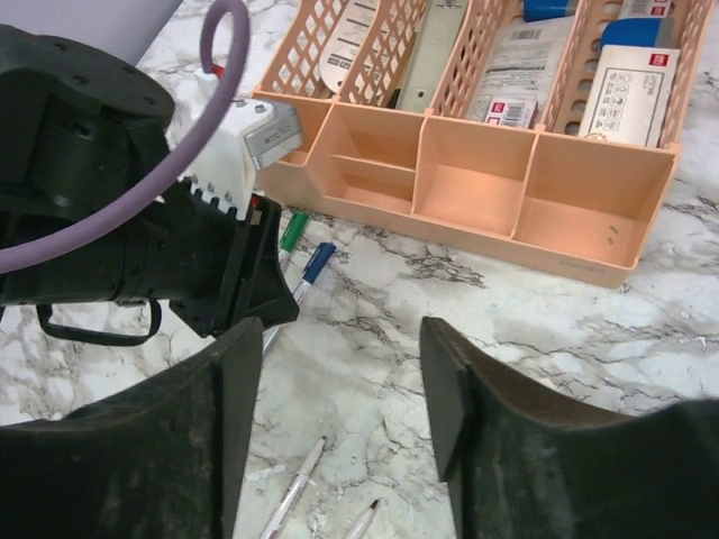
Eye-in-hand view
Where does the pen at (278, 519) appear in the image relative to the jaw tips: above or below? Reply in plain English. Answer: The pen at (278, 519) appears below the jaw tips in the image.
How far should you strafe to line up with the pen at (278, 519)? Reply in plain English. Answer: Lining my fingers up with the pen at (278, 519) takes a sideways move of 57 mm left.
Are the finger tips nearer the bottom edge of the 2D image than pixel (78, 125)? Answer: Yes.
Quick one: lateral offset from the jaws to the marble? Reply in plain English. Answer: Measured left/right from the fingertips, the marble sits 202 mm right.
